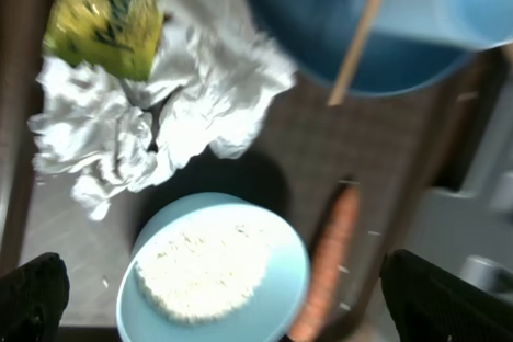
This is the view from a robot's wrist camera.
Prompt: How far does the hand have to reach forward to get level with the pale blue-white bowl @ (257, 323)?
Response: 4.6 in.

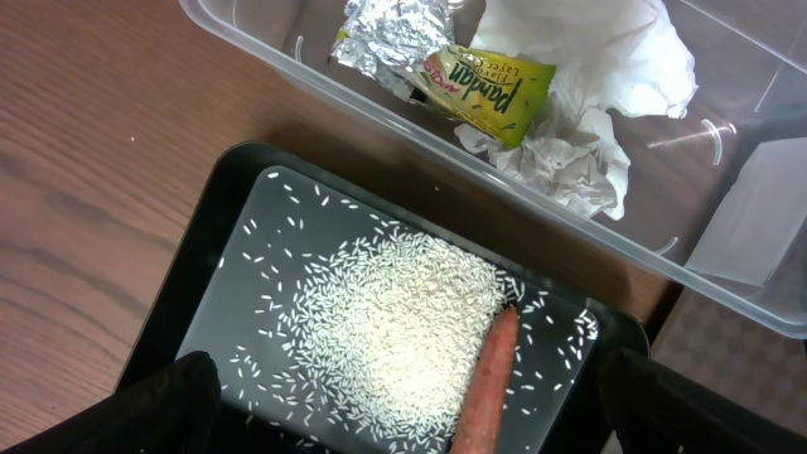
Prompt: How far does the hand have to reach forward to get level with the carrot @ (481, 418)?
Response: 4.0 in.

